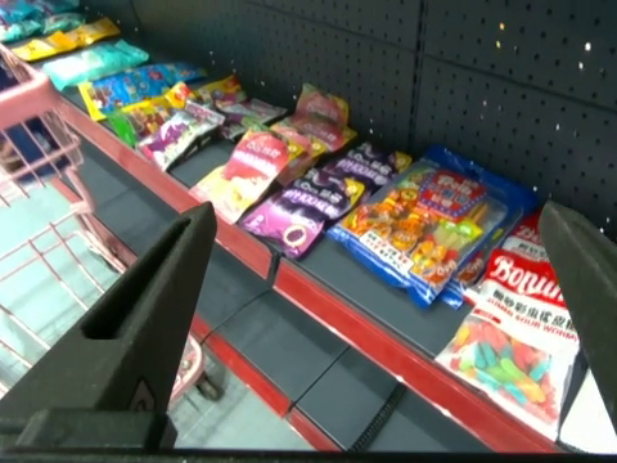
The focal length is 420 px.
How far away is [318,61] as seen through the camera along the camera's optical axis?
0.738 meters

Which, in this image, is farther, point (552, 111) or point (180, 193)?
point (180, 193)

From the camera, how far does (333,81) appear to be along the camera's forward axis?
737mm

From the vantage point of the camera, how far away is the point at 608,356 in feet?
0.295

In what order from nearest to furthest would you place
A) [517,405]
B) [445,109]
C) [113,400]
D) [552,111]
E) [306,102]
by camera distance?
[113,400], [517,405], [552,111], [445,109], [306,102]

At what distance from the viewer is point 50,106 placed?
487 millimetres

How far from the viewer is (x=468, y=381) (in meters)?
0.410

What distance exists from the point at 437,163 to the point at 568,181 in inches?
6.85

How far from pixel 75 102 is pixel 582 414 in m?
1.004

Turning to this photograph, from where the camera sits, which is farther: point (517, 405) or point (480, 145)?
point (480, 145)

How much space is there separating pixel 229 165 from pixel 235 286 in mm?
443

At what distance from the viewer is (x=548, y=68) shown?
0.470 m

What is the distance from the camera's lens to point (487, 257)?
50.6 centimetres

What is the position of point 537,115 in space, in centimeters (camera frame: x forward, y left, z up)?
(50.8, -28.7, 14.5)

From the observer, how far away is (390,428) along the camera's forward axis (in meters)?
0.791

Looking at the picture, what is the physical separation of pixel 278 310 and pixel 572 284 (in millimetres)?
907

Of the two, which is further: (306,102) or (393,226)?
(306,102)

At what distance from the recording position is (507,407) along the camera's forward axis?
393 mm

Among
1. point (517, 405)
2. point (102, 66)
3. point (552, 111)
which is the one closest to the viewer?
point (517, 405)

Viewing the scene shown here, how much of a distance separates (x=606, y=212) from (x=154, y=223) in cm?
109.4

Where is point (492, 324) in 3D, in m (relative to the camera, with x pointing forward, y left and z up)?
(0.431, -0.194, -0.098)

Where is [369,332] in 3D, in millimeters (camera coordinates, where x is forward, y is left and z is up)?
(481, -71, -115)

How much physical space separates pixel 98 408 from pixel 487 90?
57.9 cm
